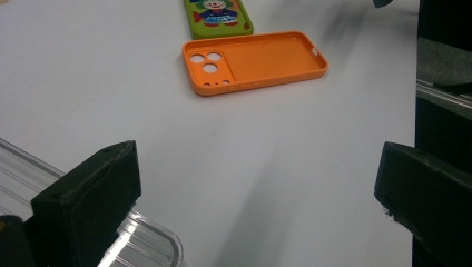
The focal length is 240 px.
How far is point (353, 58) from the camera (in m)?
0.296
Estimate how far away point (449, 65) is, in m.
1.338
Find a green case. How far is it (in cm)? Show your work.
Position in the image: (218, 18)
Opposite edges: (189, 20), (246, 15)
Size in pixels = √((246 − 189)² + (20 − 15)²) = 57 px
Actual size ≈ 7.4 cm
Depth = focal length × actual size ÷ size in pixels = 240 × 7.4 ÷ 57 = 31.2 cm
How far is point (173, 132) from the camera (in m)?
0.212
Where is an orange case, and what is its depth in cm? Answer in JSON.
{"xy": [239, 63], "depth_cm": 26.8}
